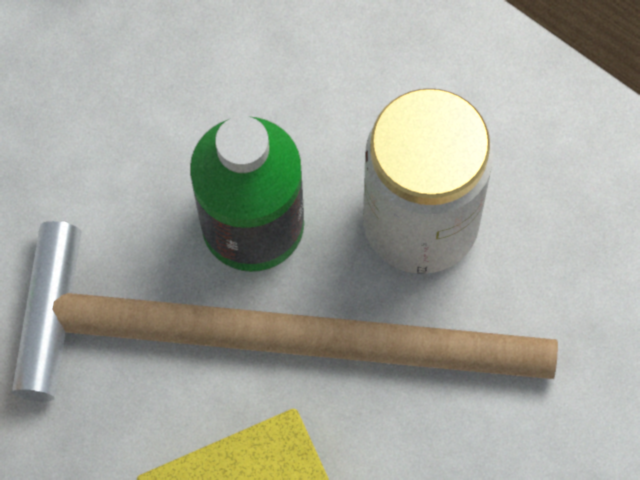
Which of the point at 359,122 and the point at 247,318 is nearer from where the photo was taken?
the point at 247,318

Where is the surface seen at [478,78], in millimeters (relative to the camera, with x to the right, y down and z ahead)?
(105, -107, 1187)

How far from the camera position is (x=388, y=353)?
1.099 meters

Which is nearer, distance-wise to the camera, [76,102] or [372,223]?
[372,223]

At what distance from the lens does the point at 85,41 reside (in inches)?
47.23

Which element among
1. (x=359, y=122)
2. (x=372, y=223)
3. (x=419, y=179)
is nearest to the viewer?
(x=419, y=179)

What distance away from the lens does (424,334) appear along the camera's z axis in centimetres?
110.0

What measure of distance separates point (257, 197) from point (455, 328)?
0.547 ft

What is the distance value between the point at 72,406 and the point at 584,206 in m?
0.350

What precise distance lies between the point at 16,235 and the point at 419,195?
0.286 metres

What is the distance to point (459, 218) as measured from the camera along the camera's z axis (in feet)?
3.461

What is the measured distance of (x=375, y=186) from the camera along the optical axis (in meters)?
1.042

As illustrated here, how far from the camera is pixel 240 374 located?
3.669 ft

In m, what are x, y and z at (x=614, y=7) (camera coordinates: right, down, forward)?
(0.252, -0.199, 1.530)

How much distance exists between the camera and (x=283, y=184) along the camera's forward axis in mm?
1053

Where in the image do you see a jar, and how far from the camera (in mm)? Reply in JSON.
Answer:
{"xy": [426, 180], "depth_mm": 1021}

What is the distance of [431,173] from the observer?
40.27 inches

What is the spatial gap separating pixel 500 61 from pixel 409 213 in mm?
196
